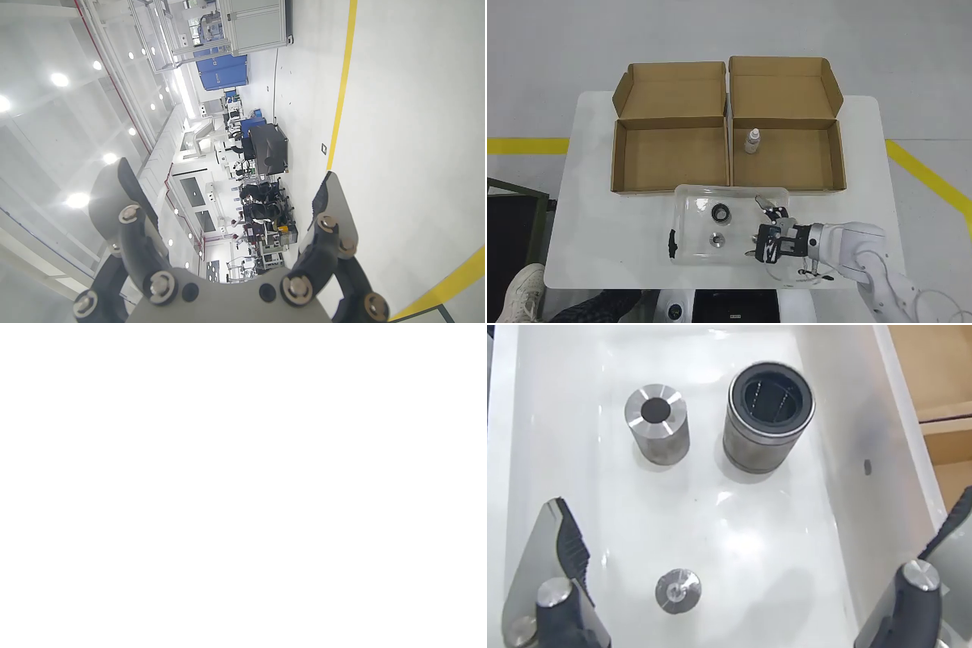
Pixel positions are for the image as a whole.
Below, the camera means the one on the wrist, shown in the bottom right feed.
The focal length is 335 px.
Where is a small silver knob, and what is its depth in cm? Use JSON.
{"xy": [676, 590], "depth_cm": 18.7}
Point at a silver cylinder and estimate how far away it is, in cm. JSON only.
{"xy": [659, 422], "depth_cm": 20.2}
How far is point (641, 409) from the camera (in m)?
0.203
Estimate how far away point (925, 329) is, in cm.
31.3
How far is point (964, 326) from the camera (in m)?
0.320
